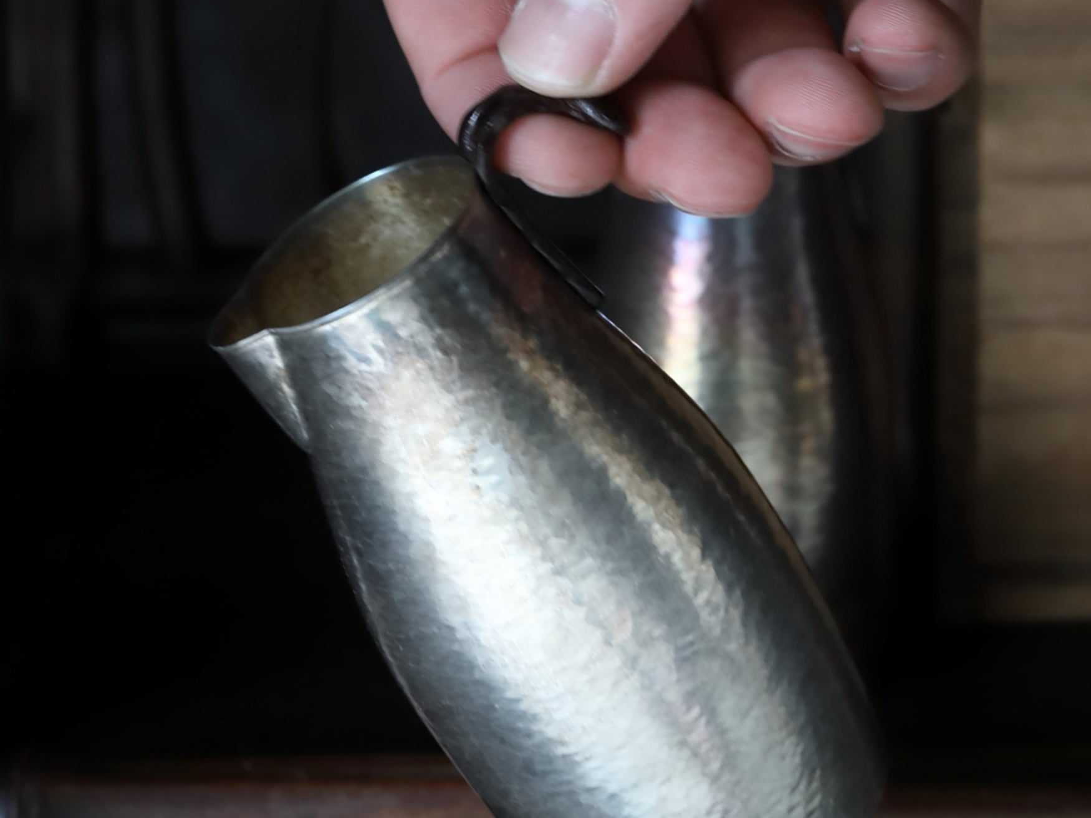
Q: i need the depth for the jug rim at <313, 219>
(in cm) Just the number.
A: 28.0
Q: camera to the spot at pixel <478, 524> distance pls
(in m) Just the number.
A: 0.256
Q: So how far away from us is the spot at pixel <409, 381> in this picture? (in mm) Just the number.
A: 254
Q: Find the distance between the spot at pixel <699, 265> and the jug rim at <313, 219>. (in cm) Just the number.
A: 10.5
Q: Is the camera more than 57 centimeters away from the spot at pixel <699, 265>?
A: no
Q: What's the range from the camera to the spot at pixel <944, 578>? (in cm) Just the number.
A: 40.9
